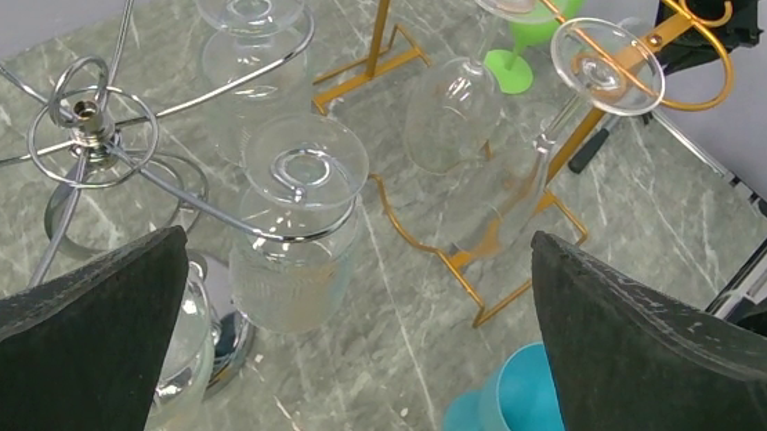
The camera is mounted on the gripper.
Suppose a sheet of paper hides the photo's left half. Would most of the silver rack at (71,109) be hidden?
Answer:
Yes
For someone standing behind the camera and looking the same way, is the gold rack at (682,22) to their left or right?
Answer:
Right
